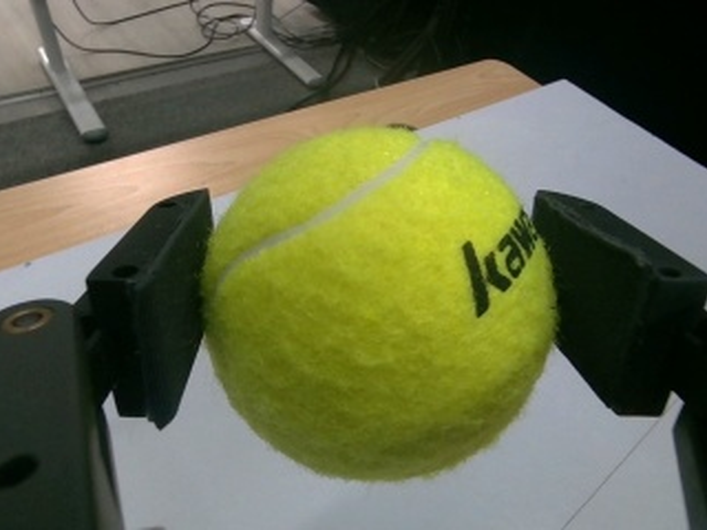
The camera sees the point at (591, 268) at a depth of 3.5 in.
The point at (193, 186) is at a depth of 15.6 in.
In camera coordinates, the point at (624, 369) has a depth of 3.2 in.
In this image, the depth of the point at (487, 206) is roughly 2.6 in.
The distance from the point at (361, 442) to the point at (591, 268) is 2.1 in.
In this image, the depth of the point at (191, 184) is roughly 15.7 in.
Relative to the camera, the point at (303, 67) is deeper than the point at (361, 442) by 71.2 in.
